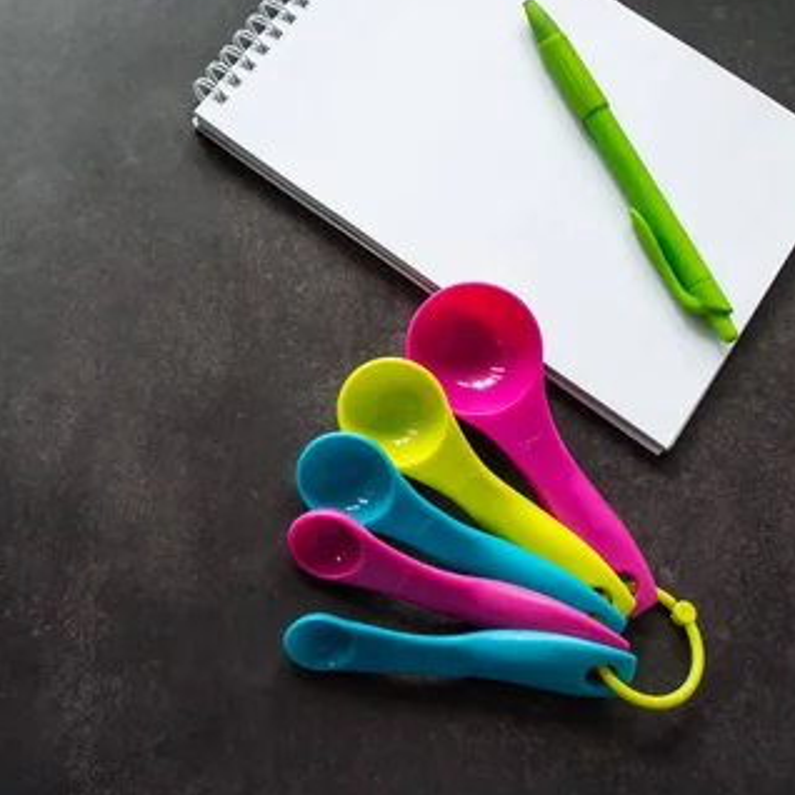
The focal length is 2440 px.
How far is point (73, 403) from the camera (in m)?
0.865
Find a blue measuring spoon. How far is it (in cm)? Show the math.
Location: (456, 656)
Endpoints: (283, 641), (633, 668)
Apparent span = √((633 − 283)² + (668 − 641)²) = 351 px
Real span ≈ 11.7 cm
Depth = focal length × real span / apparent span = 2440 × 11.7 / 351 = 81.3 cm
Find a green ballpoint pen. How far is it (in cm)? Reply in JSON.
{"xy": [633, 181], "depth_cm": 87.0}
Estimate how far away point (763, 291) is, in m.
0.866
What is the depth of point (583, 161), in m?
0.880
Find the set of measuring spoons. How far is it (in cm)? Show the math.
Location: (493, 573)
Endpoints: (383, 358), (568, 693)
Apparent span = √((568 − 383)² + (693 − 358)²) = 383 px
Real span ≈ 13.0 cm
Depth = focal length × real span / apparent span = 2440 × 13.0 / 383 = 82.8 cm
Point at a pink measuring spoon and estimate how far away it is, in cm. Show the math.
Location: (428, 583)
Endpoints: (288, 533), (626, 646)
Apparent span = √((626 − 288)² + (646 − 533)²) = 356 px
Real span ≈ 11.9 cm
Depth = focal length × real span / apparent span = 2440 × 11.9 / 356 = 81.6 cm
